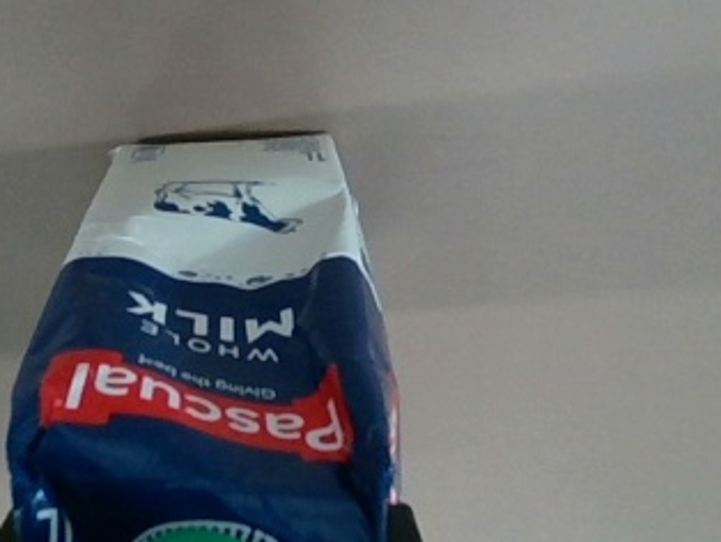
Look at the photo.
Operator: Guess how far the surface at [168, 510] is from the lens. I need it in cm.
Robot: 12.9 centimetres.
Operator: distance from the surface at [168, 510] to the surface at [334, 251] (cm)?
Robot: 8.5 centimetres.
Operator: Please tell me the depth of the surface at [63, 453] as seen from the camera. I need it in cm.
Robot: 12.8 centimetres.
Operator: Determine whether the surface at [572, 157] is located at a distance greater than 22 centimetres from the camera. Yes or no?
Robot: Yes.
